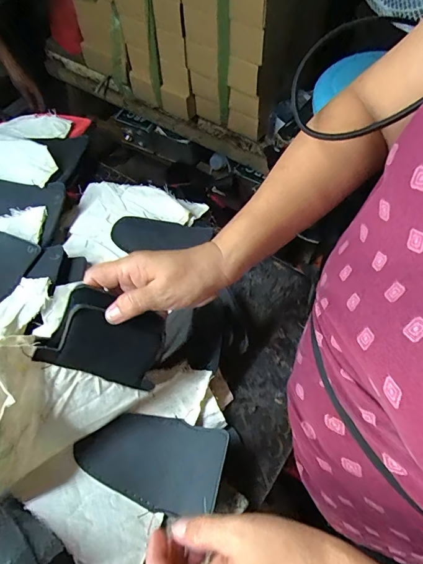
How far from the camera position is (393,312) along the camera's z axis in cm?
21.4

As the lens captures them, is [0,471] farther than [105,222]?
No

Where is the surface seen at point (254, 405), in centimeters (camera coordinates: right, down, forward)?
(4.7, 13.5, 40.5)

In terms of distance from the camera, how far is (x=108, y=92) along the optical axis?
47.44 inches

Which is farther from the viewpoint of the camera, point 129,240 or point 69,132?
point 69,132

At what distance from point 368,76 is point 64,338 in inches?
13.53

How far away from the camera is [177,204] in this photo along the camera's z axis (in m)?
0.536

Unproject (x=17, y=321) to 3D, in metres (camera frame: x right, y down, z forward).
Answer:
(-0.226, 0.046, 0.429)

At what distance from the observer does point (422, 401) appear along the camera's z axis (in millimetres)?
168

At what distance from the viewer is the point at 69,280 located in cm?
45.9

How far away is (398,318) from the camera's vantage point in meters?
0.207

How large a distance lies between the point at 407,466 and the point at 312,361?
0.119m

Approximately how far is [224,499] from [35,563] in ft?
0.532

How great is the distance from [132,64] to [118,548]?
110.0cm

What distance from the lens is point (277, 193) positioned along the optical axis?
33.4 centimetres

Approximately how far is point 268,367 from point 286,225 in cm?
17.4

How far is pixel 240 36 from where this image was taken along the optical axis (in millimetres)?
747

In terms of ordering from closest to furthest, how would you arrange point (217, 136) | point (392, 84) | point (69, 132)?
point (392, 84) < point (69, 132) < point (217, 136)

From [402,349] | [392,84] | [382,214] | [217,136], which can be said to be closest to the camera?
[402,349]

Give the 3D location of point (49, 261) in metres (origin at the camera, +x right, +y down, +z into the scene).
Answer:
(-0.207, -0.027, 0.473)

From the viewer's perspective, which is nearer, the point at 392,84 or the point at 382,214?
the point at 382,214

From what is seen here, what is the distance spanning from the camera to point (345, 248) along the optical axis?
12.92 inches

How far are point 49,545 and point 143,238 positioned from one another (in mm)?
350
